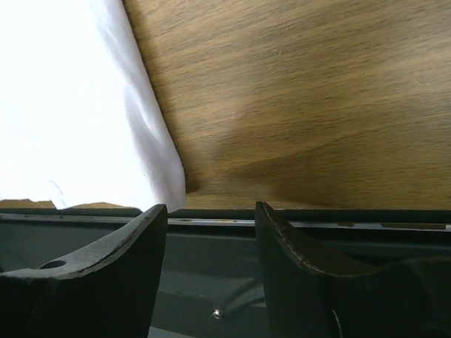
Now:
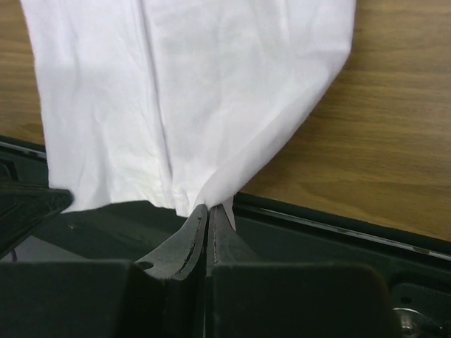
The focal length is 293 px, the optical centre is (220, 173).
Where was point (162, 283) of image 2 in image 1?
on the gripper
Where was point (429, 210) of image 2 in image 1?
[311, 180]
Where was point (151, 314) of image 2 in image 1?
on the gripper
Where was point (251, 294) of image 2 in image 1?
on the gripper
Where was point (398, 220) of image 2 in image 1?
[288, 199]
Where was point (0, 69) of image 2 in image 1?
out of view
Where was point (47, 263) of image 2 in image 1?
on the gripper
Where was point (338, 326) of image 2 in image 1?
on the gripper
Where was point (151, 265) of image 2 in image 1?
on the gripper
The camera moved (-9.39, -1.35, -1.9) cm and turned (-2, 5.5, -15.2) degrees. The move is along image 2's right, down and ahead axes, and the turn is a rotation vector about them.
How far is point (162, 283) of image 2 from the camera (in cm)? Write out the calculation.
In image 1: it moves with the camera, so can't triangulate
Estimated depth ≈ 4.3 cm
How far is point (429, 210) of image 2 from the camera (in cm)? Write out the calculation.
In image 1: (311, 180)
Lens distortion: small
Corrected for the turn = (311, 180) rotated by (2, -5.5, 15.2) degrees = (278, 189)
Shift in x = 278 - 429 = -151 px
Pixels from centre = 278 - 220 = 58 px
Depth = (focal length · move right - pixels from centre · move ahead) / shift = (293 · (-9.39) - 58 · (-1.9)) / (-151) = (-2751.27 - (-110.2)) / (-151) = -2641.07 / (-151) = 17.5 cm
